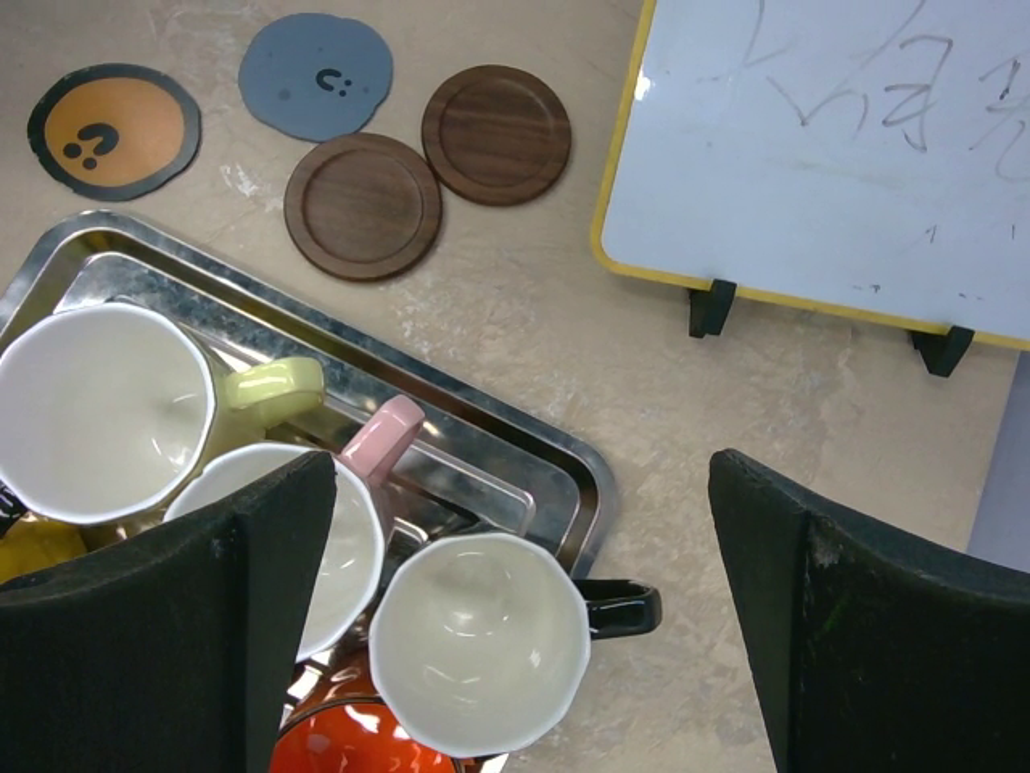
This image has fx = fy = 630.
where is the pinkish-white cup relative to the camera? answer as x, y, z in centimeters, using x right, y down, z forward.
(-6.3, 5.0, 24.4)
